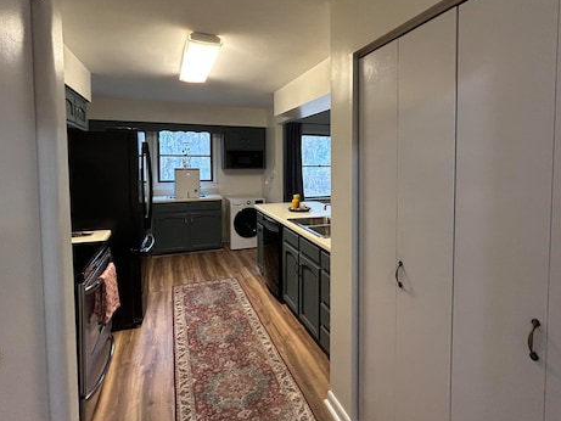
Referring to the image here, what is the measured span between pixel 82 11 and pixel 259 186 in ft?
14.8

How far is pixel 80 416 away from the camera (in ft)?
6.46

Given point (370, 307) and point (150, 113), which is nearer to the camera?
point (370, 307)

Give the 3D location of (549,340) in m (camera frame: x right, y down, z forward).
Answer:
(0.72, 0.34, 0.85)

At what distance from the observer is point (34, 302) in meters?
1.29

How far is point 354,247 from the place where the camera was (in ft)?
5.89

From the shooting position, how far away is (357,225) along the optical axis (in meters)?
1.77

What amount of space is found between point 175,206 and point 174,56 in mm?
2960

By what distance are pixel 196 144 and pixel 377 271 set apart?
16.5 feet

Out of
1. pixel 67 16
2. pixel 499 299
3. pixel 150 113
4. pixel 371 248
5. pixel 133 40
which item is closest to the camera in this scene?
pixel 499 299

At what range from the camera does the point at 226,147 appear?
572cm

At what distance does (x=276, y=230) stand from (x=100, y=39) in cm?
226

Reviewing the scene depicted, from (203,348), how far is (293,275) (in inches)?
38.2

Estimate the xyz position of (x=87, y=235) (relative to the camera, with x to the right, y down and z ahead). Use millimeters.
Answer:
(-1496, 174, 2715)

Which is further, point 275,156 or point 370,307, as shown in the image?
point 275,156

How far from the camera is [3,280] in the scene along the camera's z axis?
3.55 ft

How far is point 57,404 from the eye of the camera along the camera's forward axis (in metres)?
1.42

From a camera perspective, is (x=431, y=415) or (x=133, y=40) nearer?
(x=431, y=415)

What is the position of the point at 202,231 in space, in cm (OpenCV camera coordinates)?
(-126, 32, 559)

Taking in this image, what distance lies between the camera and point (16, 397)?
45.9 inches

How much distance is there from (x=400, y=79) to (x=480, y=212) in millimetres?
681

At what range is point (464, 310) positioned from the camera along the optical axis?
3.73ft

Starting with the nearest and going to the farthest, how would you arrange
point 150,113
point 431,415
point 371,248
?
point 431,415
point 371,248
point 150,113
